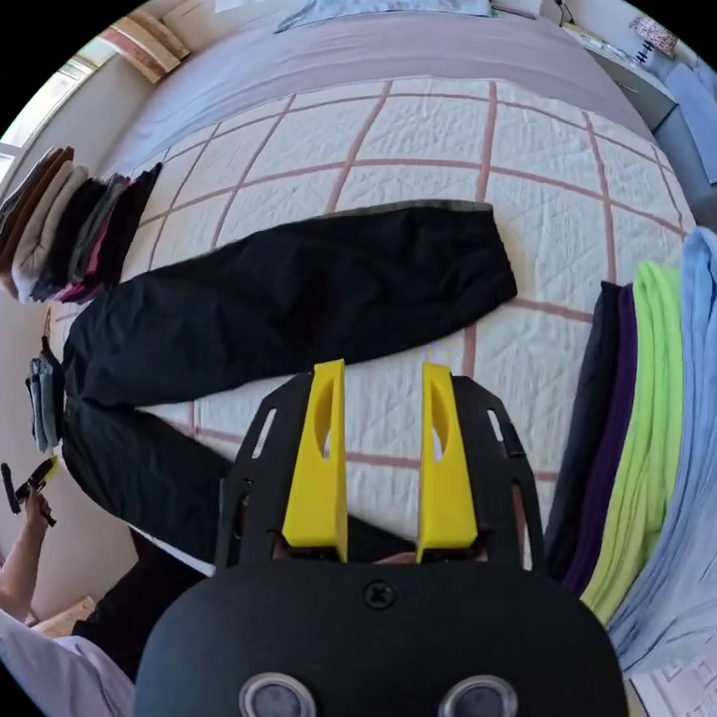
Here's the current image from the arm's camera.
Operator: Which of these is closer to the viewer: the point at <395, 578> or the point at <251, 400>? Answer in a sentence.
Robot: Checking the point at <395, 578> against the point at <251, 400>, the one with less depth is the point at <395, 578>.
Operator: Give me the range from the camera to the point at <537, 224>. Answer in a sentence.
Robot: From the lens, the point at <537, 224> is about 9.5 inches away.
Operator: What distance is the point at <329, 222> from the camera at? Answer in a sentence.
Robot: The camera is separated from the point at <329, 222> by 11.7 inches.
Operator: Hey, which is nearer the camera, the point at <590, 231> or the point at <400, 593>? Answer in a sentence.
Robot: Comparing the point at <590, 231> and the point at <400, 593>, the smaller distance from the camera belongs to the point at <400, 593>.
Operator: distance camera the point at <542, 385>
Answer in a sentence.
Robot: The z-distance from the camera to the point at <542, 385> is 8.9 inches.
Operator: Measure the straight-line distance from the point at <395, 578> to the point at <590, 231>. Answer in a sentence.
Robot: Going straight from the point at <395, 578> to the point at <590, 231> covers 15.3 inches.
